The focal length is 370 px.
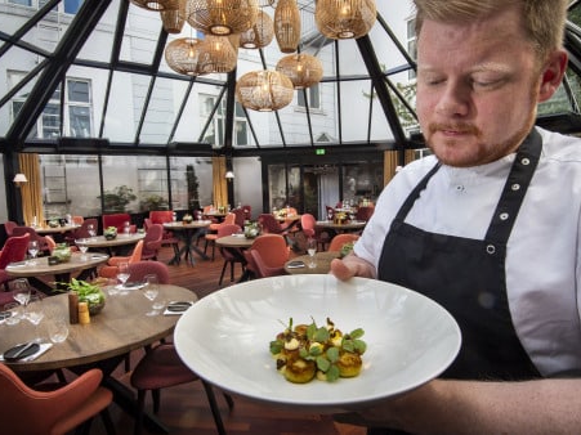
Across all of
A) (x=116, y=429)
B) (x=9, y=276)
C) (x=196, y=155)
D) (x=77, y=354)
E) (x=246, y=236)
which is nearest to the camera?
(x=77, y=354)

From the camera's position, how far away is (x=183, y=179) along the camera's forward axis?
12.7 meters

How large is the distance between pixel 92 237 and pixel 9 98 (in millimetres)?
3630

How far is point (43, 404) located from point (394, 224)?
6.45 feet

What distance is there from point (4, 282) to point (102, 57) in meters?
5.80

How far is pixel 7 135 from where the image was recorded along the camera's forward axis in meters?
8.91

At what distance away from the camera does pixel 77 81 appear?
908 centimetres

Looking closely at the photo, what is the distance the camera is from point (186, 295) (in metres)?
3.02

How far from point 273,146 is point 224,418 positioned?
1094 cm

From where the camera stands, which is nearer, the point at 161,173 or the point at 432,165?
the point at 432,165

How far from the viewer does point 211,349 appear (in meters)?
0.84

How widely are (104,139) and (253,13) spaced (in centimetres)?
835

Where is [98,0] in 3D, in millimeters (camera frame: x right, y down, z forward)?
(-3388, -3847, 6738)

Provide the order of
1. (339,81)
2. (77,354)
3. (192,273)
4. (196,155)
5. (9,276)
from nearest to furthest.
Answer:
1. (77,354)
2. (9,276)
3. (192,273)
4. (339,81)
5. (196,155)

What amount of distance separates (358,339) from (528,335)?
39 centimetres

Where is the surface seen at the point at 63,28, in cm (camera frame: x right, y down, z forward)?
(-432, -361, 730)

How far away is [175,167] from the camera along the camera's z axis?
12.5 meters

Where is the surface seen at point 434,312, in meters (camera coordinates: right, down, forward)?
(0.33, 0.22, 0.83)

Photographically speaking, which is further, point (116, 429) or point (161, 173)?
point (161, 173)

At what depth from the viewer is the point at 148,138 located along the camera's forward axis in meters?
11.4

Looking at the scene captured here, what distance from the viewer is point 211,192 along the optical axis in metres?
13.3

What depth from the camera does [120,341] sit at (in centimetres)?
223

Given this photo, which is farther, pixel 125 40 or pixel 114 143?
pixel 114 143
